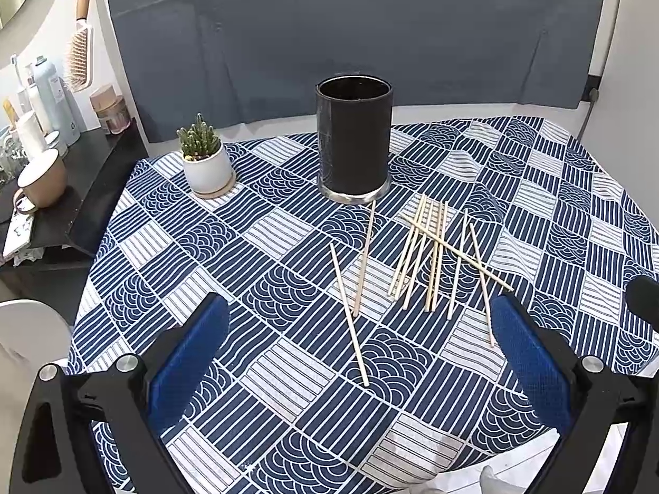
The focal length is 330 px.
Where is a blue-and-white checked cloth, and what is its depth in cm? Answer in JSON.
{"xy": [281, 421], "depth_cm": 25.4}
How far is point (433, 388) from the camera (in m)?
0.28
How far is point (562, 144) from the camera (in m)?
0.63
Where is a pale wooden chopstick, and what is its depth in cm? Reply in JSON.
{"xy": [334, 257], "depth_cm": 40.4}
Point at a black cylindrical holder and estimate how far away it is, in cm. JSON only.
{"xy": [354, 104], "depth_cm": 38.4}
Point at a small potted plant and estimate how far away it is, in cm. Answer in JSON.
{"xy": [208, 168], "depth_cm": 45.1}
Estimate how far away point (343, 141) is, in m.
0.42
